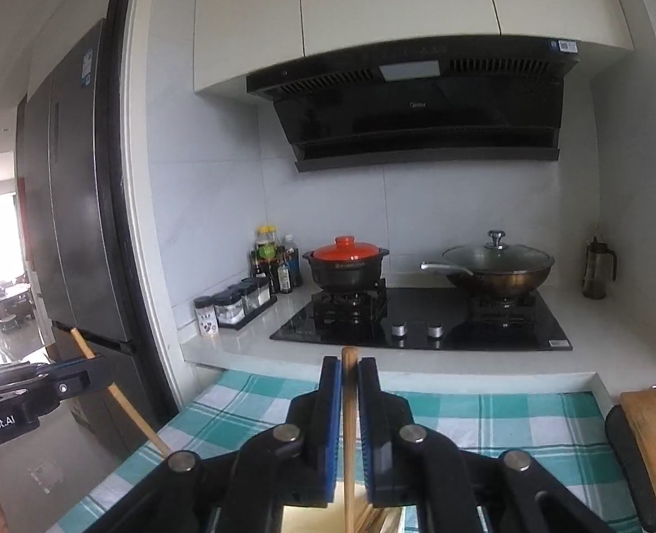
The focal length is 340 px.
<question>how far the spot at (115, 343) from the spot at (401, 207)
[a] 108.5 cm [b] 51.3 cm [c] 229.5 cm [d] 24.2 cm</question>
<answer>[a]</answer>
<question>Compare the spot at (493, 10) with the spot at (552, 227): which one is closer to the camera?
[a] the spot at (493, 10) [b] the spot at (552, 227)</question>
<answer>[a]</answer>
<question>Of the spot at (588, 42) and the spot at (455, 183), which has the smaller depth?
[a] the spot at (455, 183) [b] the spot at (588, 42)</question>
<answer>[b]</answer>
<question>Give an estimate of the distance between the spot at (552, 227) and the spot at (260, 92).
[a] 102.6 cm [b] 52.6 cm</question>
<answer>[a]</answer>
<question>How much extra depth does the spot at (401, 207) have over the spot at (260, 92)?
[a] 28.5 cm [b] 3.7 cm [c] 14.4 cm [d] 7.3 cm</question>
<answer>[a]</answer>
